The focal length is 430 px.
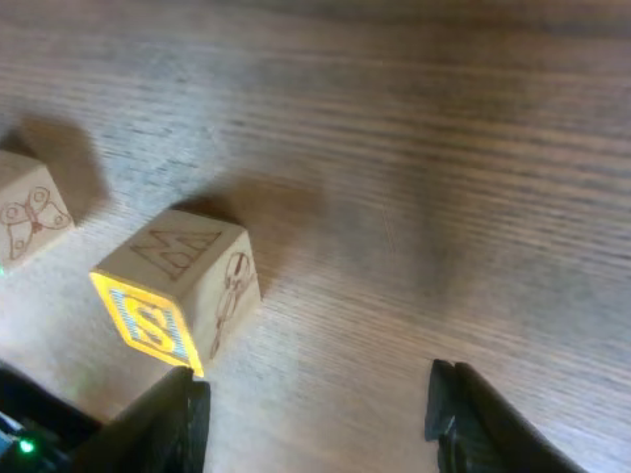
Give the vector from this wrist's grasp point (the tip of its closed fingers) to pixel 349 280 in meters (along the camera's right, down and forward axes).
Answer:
(0.013, -0.023, 0.016)

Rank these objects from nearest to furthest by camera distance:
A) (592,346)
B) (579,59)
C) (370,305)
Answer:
1. (579,59)
2. (592,346)
3. (370,305)

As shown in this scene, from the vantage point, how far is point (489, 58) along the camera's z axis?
0.222 ft

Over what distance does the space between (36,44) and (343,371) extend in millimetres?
130

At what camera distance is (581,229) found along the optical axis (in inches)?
3.06

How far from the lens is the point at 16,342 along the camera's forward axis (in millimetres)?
306

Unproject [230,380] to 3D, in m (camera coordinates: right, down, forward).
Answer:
(-0.036, 0.061, 0.179)

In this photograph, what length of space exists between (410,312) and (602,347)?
4.0 centimetres

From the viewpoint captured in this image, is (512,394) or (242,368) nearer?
(512,394)

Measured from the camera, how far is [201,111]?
0.099 m

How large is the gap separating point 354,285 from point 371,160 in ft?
0.122

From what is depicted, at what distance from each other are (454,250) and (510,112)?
31mm

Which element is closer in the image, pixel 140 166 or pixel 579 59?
pixel 579 59

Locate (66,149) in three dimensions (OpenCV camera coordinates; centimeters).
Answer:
(-8.0, -2.8, 13.2)

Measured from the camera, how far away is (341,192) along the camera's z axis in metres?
0.096

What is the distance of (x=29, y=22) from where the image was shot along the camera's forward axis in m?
0.106

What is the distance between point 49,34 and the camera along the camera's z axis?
4.17 inches

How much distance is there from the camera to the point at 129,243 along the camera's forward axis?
4.37 inches

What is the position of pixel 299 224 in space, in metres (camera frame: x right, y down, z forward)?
(-0.004, -0.003, 0.107)

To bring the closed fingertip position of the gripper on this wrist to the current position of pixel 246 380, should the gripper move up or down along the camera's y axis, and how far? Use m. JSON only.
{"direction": "down", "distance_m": 0.024}

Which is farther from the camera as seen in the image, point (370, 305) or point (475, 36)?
point (370, 305)

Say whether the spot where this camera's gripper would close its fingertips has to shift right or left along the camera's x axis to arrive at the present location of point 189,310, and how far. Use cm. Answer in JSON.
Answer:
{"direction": "left", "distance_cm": 2.5}

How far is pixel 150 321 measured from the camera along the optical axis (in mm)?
105

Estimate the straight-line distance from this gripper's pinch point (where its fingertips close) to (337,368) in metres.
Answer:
0.045

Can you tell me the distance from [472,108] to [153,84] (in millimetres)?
73

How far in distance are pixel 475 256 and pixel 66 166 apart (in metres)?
0.129

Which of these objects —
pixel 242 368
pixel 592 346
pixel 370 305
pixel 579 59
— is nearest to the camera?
pixel 579 59
